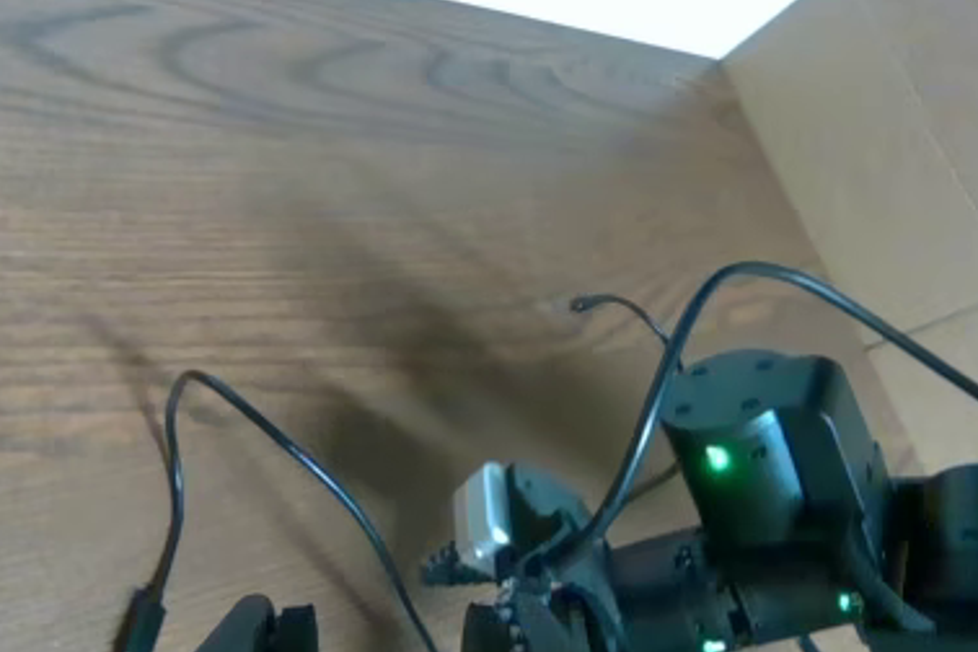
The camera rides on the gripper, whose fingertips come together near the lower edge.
### sideways offset the plug at [141, 627] vs gripper
left by 11.6 cm

### How much does the wrist need to advance for the fingertips to be even with the plug at [141, 627]?
about 21.9 cm

